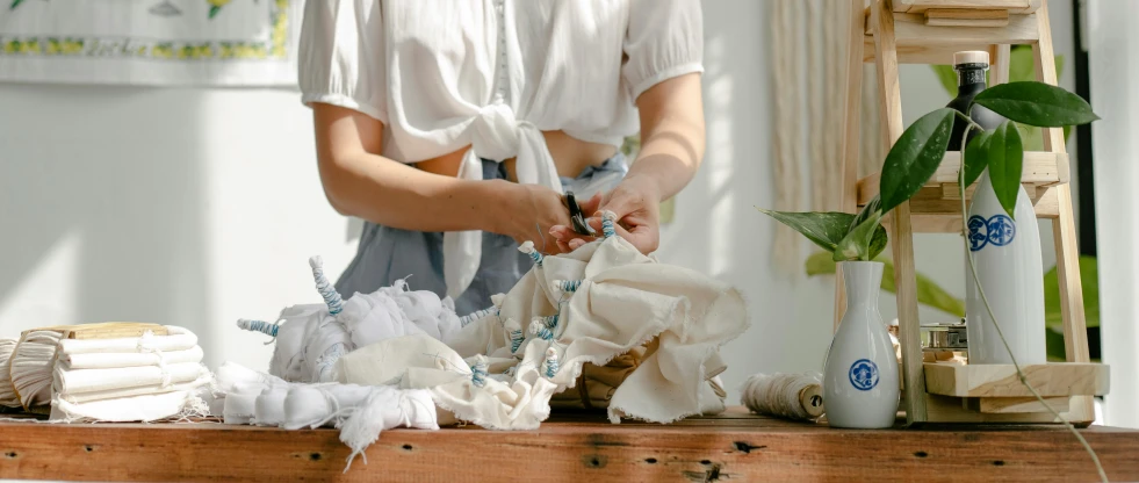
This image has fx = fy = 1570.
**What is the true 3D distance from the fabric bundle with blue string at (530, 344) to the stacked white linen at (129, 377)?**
47 cm

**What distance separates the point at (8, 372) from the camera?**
197 cm

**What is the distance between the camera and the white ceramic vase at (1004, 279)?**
180 cm

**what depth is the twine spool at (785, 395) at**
194 cm

